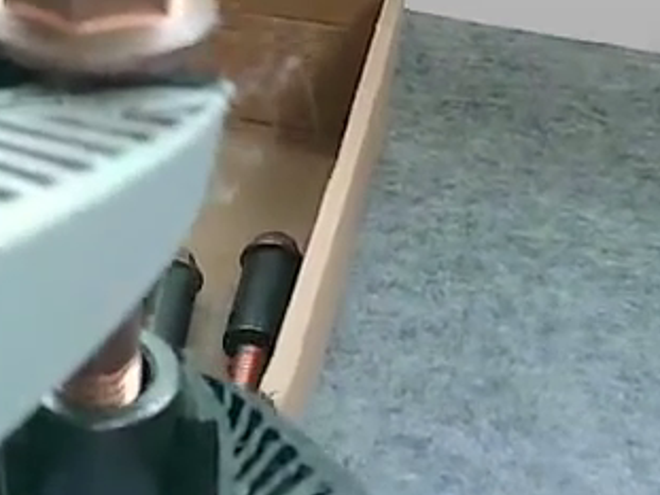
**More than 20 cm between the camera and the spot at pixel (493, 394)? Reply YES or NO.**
YES

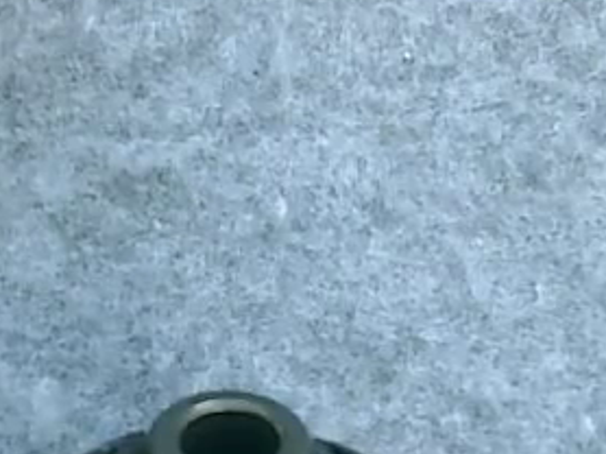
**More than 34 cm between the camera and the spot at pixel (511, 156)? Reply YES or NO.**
NO

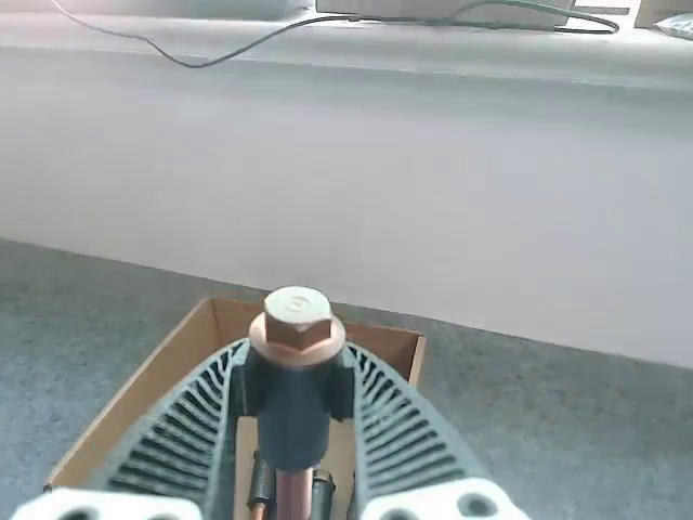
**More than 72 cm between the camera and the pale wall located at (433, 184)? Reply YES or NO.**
NO

